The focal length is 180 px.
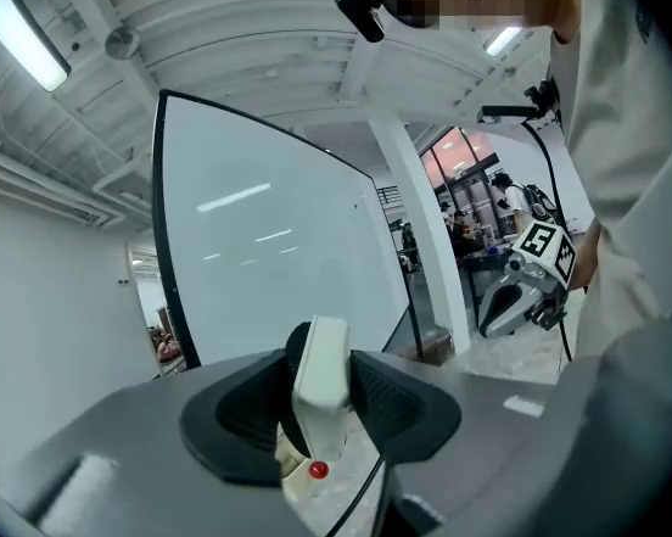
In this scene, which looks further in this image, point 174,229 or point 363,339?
point 363,339

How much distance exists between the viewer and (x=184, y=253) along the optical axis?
0.786ft

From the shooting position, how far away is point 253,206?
375 millimetres

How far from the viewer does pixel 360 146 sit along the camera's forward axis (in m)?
5.34

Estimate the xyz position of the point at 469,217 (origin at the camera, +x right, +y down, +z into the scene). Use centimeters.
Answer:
(524.1, -194.5, 630.7)

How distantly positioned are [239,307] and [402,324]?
2186 mm

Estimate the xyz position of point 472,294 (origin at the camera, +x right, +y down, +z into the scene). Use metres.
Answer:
(1.639, 0.311, 1.954)

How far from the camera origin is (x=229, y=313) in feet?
0.94

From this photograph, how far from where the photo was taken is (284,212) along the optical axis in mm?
450

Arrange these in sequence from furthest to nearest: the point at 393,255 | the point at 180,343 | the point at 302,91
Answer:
the point at 302,91
the point at 393,255
the point at 180,343

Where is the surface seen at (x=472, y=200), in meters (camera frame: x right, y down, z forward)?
(5.212, -2.510, 5.930)

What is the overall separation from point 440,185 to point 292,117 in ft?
25.63

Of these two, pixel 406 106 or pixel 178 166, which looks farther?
pixel 406 106

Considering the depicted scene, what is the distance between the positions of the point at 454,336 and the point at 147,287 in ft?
16.84

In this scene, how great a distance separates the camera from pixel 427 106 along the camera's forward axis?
1797 mm

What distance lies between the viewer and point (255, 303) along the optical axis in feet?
1.09

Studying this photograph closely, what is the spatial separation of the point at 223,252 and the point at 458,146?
8.49 metres

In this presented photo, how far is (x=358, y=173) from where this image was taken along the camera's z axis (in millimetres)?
993

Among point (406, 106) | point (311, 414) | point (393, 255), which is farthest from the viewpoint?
point (406, 106)

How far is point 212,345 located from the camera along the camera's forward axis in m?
0.25

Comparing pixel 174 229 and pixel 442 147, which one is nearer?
pixel 174 229

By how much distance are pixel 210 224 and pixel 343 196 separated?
59.3 centimetres

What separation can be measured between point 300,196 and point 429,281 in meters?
1.71
